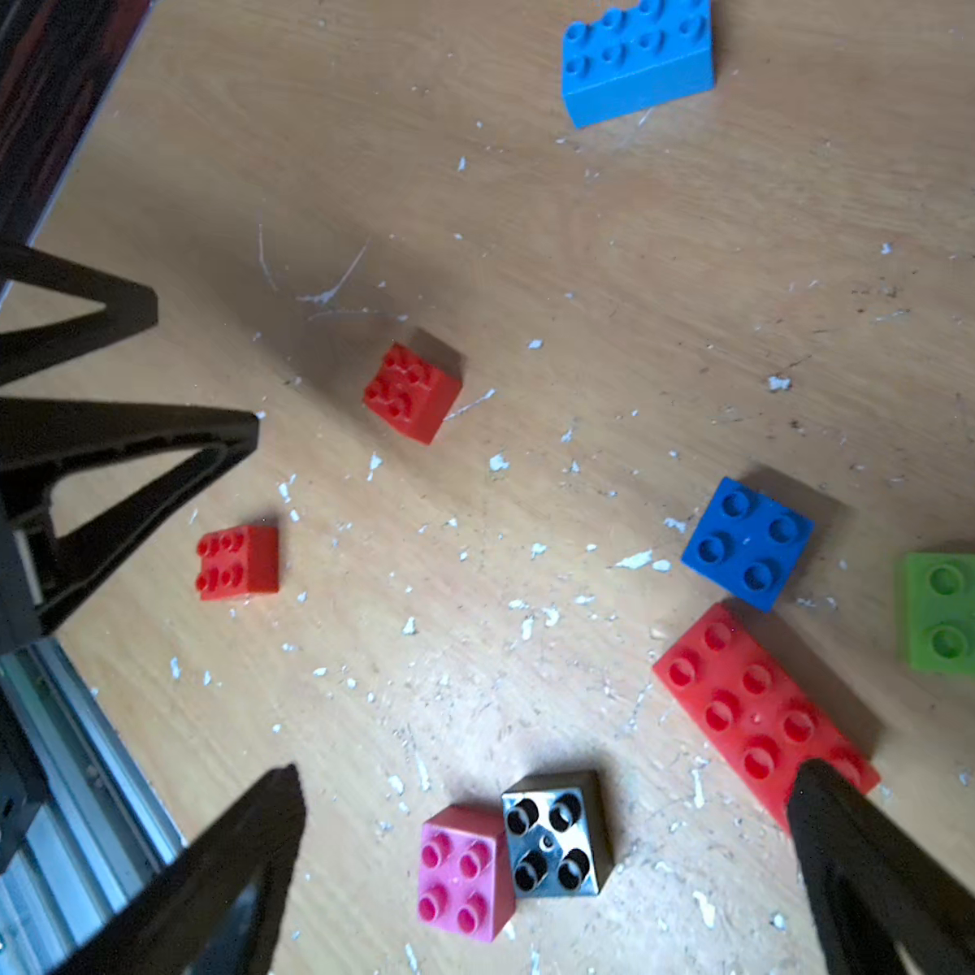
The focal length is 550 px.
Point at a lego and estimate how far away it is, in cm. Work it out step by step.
Pixel: (742, 699)
Edges: (725, 758), (801, 689)
Size in pixels = √((801 - 725)² + (758 - 689)²) = 103 px
Real size ≈ 3.1 cm
Distance from the camera = focal length · real size / size in pixels = 550 · 3.1 / 103 = 16.6 cm
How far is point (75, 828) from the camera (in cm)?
30.1
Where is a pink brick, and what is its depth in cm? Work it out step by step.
Pixel: (465, 881)
Edges: (419, 872), (509, 875)
Size in pixels = √((509 - 419)² + (875 - 872)²) = 90 px
Real size ≈ 3.4 cm
Distance from the camera = focal length · real size / size in pixels = 550 · 3.4 / 90 = 20.8 cm
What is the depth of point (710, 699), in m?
0.176
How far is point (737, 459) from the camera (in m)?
0.204
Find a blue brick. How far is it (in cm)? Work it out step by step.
Pixel: (639, 58)
Edges: (562, 78), (711, 34)
Size in pixels = √((711 - 562)² + (78 - 34)²) = 155 px
Real size ≈ 6.2 cm
Distance from the camera = focal length · real size / size in pixels = 550 · 6.2 / 155 = 22.0 cm
